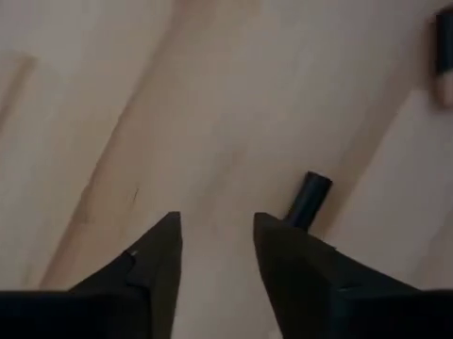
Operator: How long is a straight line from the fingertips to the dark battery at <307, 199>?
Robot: About 81 mm.
